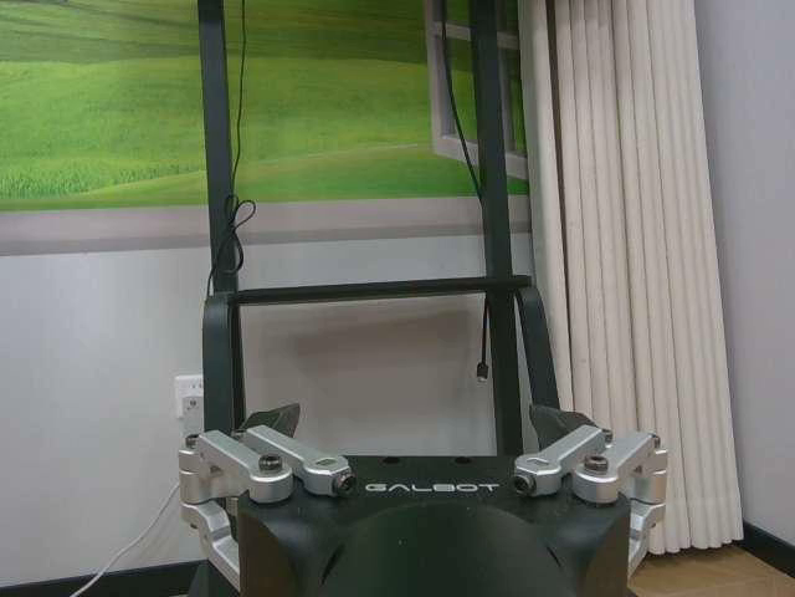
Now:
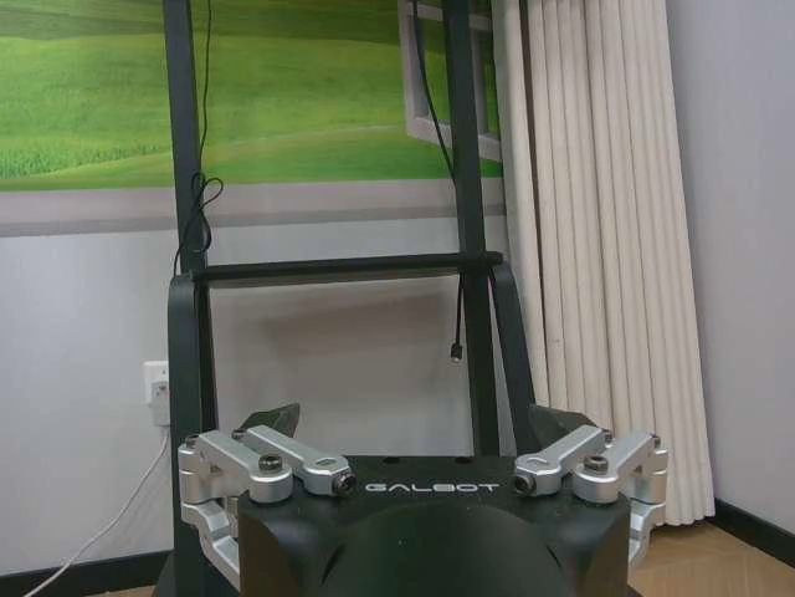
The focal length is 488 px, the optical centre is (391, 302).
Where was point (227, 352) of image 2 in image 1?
[256, 367]
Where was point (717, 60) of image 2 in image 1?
[749, 79]
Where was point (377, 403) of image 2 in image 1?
[401, 419]
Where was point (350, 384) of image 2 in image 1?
[376, 400]
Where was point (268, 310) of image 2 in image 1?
[296, 326]
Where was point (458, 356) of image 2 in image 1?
[484, 375]
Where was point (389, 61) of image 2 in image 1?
[416, 80]
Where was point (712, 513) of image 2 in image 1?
[740, 536]
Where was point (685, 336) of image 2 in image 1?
[713, 356]
